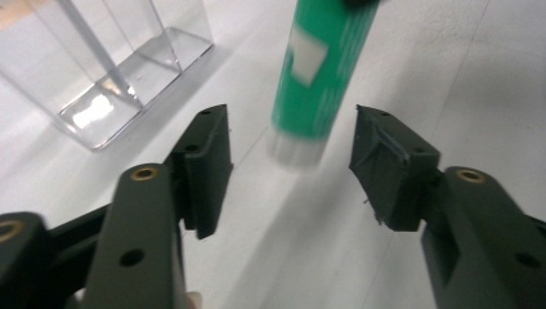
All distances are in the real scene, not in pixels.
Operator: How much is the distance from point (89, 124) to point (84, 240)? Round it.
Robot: It comes to 12 cm.
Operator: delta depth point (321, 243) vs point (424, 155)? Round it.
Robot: About 6 cm further away.
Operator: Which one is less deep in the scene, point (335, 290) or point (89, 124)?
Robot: Looks like point (335, 290).
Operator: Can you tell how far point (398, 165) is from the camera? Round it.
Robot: That's 9 cm.
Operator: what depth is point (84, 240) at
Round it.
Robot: That's 7 cm.
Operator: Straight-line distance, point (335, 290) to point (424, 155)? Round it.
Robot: That's roughly 8 cm.
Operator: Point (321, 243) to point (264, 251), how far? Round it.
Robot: Roughly 3 cm in a straight line.
